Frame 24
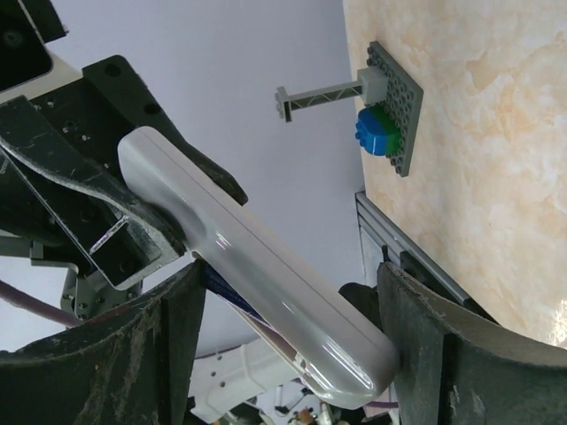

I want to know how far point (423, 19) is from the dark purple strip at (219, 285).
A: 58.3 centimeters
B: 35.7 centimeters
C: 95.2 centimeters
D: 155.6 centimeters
B
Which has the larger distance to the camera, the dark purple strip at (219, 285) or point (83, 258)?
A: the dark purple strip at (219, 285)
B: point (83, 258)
B
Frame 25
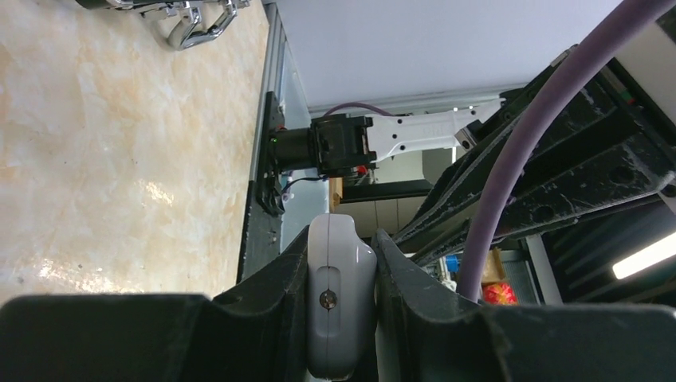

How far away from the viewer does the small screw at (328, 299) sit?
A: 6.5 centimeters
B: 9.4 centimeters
B
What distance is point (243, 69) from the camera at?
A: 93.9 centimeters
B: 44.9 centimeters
B
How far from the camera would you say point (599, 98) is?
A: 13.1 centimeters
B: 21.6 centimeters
A
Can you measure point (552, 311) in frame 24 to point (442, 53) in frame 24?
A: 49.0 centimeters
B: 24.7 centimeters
B
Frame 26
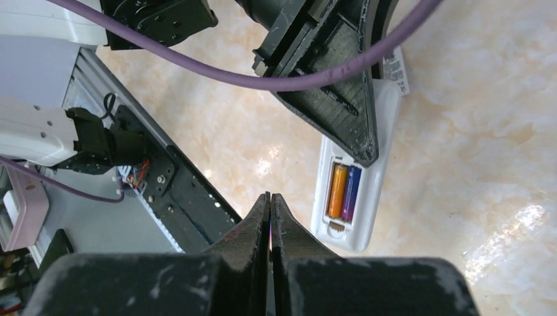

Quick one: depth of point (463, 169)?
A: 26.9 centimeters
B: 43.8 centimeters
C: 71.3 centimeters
A
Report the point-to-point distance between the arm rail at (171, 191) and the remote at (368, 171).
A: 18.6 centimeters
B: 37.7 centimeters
B
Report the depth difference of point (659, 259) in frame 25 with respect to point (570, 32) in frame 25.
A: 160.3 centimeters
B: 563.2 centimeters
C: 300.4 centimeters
A
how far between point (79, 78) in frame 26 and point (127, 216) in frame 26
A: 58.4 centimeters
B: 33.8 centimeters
B
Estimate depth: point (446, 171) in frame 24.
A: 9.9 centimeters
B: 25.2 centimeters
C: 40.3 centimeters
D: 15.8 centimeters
C
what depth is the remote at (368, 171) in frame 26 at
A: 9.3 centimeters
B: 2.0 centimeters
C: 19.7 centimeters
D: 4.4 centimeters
C
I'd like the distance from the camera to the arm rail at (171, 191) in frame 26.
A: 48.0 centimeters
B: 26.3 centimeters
A
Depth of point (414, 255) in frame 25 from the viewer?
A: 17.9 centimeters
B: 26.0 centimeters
A
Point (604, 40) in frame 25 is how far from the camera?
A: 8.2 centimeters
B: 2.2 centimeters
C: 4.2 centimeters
A
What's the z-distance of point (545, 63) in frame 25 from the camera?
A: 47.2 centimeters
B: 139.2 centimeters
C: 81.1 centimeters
C
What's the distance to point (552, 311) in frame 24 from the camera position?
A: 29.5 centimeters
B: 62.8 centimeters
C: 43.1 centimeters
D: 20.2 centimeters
A
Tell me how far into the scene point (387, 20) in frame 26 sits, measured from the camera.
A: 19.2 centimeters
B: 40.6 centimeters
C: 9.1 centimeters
A
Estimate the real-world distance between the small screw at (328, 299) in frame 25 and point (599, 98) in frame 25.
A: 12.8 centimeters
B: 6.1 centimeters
A
